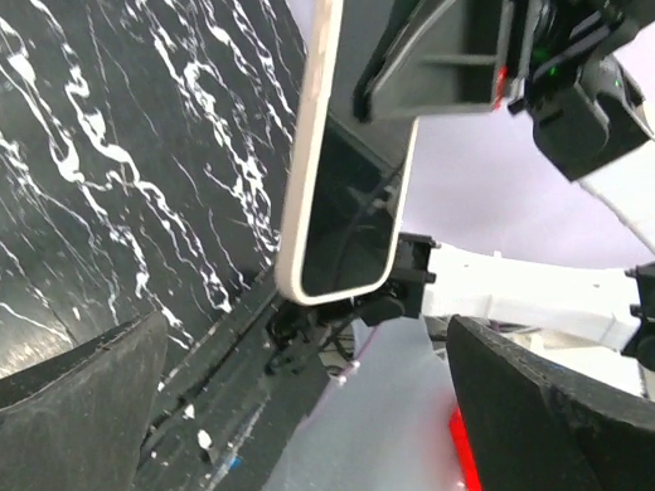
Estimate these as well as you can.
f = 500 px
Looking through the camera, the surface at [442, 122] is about 72 cm away.
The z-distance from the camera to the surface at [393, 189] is 23 cm.
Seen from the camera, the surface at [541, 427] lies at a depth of 9 cm.
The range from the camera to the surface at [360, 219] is 22 cm.
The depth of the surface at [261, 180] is 55 cm.
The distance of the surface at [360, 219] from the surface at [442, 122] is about 54 cm.
